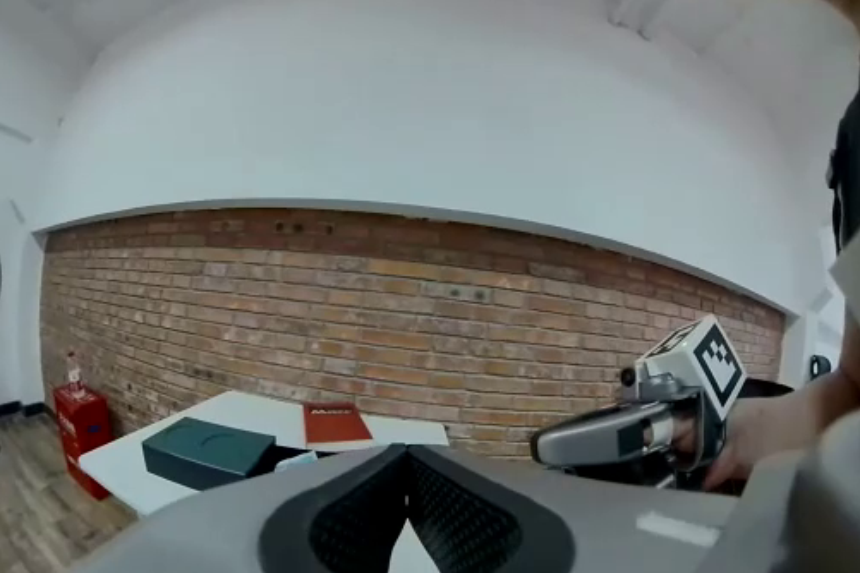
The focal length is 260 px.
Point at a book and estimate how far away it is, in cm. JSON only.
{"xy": [333, 424], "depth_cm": 69.3}
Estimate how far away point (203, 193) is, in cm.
72.8
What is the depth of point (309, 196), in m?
0.714
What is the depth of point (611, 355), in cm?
84.0
